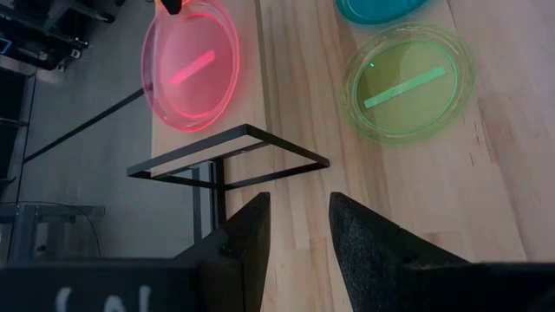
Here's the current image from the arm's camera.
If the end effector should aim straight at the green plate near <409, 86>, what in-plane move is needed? 6.0 inches to the right and 0.9 inches up in the end effector's frame.
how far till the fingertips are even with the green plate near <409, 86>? 10.4 inches or so.
